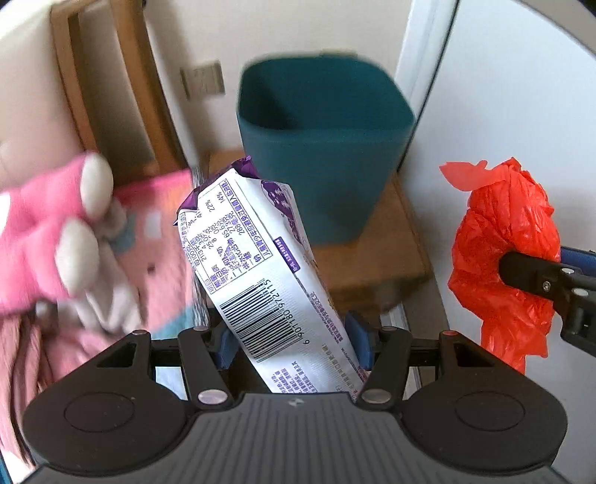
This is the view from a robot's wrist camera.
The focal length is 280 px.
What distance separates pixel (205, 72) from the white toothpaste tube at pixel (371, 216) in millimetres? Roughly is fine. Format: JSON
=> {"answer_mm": null}
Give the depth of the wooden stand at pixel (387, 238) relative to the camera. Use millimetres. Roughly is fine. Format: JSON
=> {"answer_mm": 534}
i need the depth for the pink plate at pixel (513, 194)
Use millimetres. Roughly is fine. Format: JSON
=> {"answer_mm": null}
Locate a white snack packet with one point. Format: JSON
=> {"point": [257, 268]}
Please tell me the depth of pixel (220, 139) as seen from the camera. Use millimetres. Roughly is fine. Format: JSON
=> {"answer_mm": 645}
